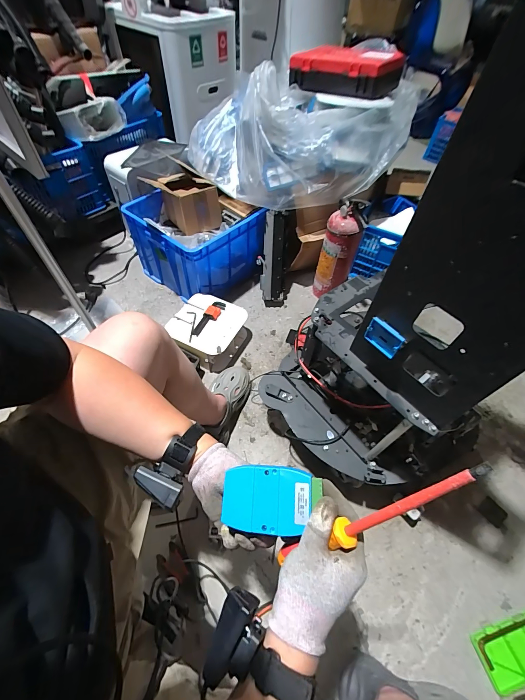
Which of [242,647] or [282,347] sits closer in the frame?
[242,647]

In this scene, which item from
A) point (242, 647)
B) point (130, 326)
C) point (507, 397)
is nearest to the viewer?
point (242, 647)

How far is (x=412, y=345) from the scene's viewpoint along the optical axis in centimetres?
49.8

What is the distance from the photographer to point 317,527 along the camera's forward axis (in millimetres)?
289

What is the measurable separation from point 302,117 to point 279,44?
1.230 m

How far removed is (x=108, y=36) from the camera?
4.662 ft

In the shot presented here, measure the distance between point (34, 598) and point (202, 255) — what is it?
0.971 m

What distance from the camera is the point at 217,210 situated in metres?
1.175

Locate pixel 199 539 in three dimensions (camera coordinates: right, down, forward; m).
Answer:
(-0.164, 0.494, 0.761)

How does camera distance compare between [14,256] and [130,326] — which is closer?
[130,326]

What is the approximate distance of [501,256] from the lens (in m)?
0.337

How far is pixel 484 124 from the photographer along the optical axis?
291 mm

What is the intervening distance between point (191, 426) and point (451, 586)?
0.806 meters

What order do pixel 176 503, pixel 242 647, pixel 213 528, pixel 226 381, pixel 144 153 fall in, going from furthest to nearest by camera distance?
pixel 144 153, pixel 226 381, pixel 213 528, pixel 176 503, pixel 242 647

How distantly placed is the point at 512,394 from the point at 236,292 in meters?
1.131

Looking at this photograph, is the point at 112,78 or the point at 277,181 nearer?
the point at 277,181

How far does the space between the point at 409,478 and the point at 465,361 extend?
41.1 cm

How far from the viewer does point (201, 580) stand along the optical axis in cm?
70.6

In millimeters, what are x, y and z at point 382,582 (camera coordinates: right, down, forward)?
(298, 579, 728)

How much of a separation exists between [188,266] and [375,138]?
824mm

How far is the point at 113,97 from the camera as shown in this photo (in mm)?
1201

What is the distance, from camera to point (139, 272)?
4.413 ft

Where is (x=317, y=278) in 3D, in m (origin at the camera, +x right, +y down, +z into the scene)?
(0.241, -0.316, 1.281)
